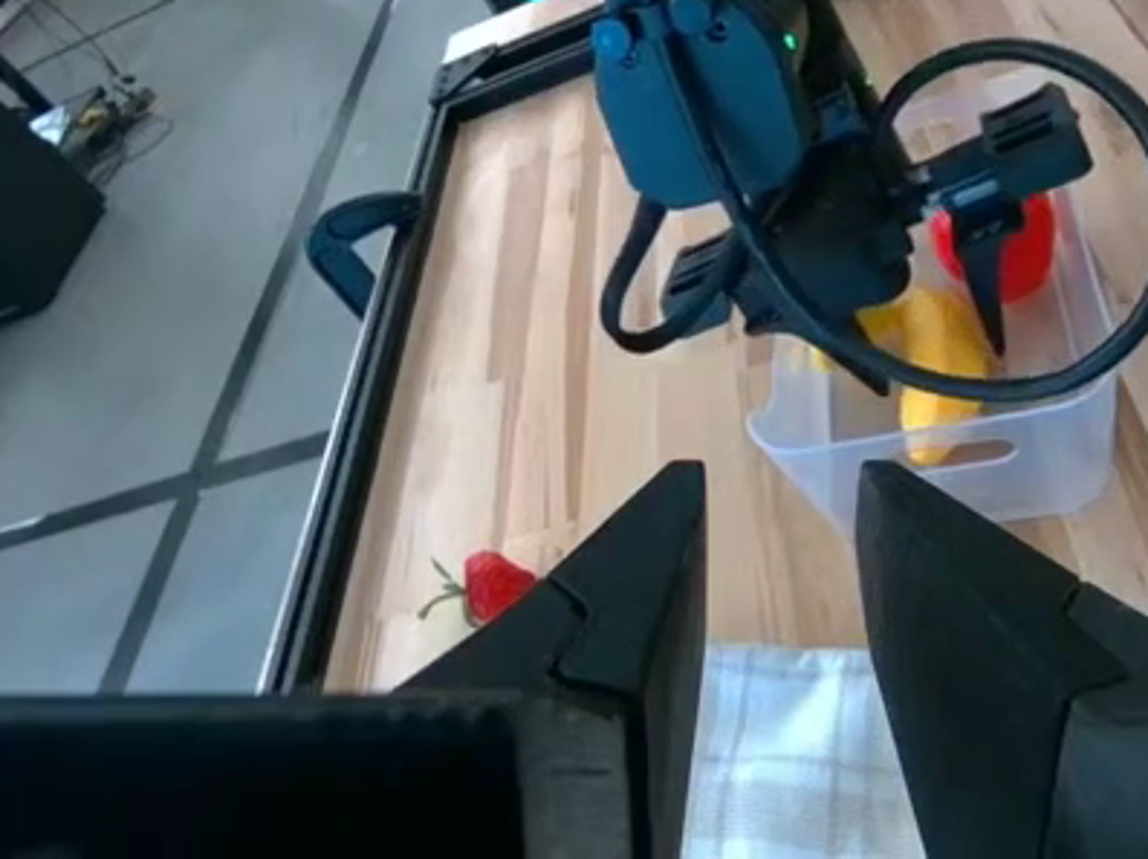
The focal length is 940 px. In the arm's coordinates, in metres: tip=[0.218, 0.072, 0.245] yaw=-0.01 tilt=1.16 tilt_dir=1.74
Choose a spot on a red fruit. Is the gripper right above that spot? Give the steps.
Red fruit: pixel (1036, 255)
Going straight down, the gripper lands: below the image
Gap right in the image: about 0.057 m
Gap up in the image: about 0.276 m
Image right, in the arm's axes = (cos(yaw), sin(yaw)) = (cos(-0.01), sin(-0.01)) = (1.000, -0.010)
Image up, in the arm's axes = (-sin(yaw), cos(yaw)) = (0.010, 1.000)
Move = gap right * image right + gap up * image up = 0.057 * (1.000, -0.010) + 0.276 * (0.010, 1.000) = (0.060, 0.275) m
Target = tip + move = (0.218, 0.072) + (0.060, 0.275) = (0.278, 0.347) m
Length of the move = sqrt(0.060^2 + 0.275^2) = 0.281 m
Lined up (within 0.02 m)? 0.281 >= 0.02, so no
